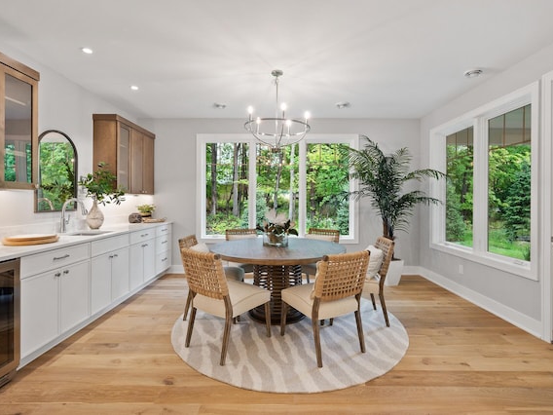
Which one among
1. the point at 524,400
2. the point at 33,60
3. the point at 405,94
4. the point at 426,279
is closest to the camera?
the point at 524,400

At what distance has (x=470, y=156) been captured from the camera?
407 cm

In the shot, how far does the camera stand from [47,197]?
3.24m

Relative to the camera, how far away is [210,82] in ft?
11.8

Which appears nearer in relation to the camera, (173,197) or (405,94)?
(405,94)

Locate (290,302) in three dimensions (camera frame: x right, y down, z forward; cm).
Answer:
(12, 81, 259)

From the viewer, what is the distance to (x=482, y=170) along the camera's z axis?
12.4ft

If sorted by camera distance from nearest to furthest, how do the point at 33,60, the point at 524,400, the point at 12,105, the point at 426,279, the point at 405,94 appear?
the point at 524,400, the point at 12,105, the point at 33,60, the point at 405,94, the point at 426,279

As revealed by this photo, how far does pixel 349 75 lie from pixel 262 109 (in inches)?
61.9

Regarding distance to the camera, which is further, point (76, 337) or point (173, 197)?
point (173, 197)

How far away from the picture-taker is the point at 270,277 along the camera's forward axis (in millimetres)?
3117

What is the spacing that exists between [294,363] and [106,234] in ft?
7.72

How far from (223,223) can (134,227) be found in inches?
62.4

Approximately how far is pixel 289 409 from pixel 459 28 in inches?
122

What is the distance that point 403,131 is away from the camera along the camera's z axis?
5.18 metres

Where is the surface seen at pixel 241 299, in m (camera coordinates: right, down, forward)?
(-0.28, 0.75, 2.48)

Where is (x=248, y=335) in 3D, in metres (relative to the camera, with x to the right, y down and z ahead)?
(-0.26, 1.18, 2.81)

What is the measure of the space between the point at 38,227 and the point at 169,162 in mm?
2410

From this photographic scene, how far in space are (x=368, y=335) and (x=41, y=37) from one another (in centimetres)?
394

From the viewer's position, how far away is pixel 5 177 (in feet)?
7.75

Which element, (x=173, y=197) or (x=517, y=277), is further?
(x=173, y=197)

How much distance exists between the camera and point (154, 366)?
234cm

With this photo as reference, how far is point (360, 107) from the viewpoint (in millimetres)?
4547
